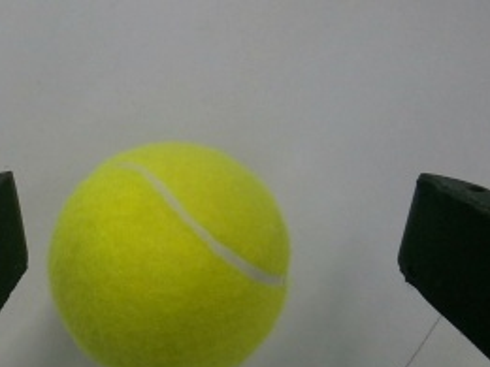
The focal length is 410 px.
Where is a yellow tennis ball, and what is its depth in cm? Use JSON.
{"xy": [168, 262], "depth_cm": 8.8}
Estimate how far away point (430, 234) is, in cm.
8.4
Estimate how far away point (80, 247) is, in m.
0.093
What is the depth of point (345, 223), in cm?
16.0
